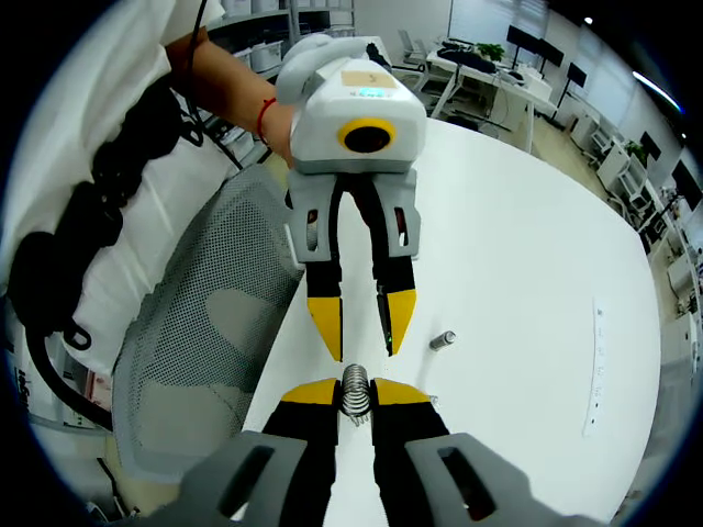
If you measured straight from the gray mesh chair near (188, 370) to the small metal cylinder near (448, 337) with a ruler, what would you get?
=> It's about 327 mm.
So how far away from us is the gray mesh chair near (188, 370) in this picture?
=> Roughly 225 mm.
